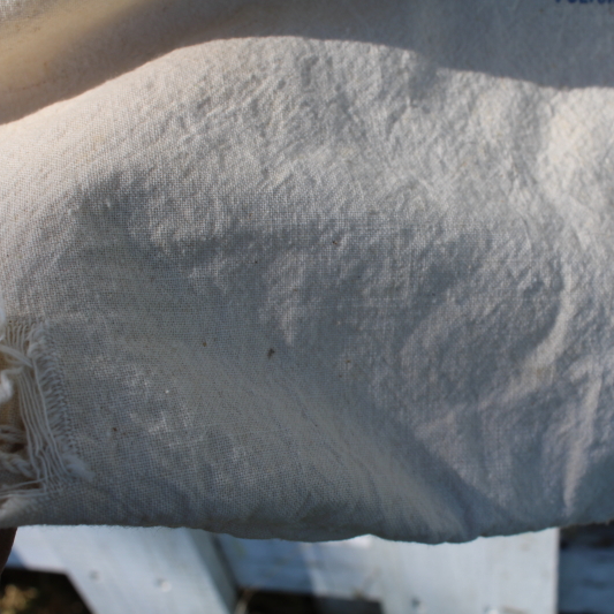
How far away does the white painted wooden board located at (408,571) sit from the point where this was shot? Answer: 27.1 cm
